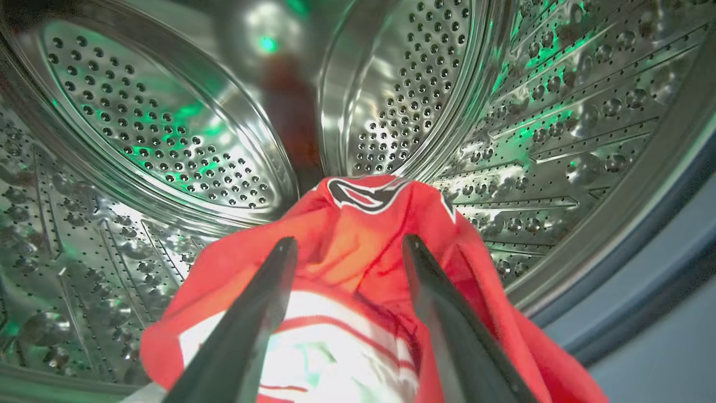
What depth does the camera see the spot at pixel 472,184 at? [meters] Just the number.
0.276
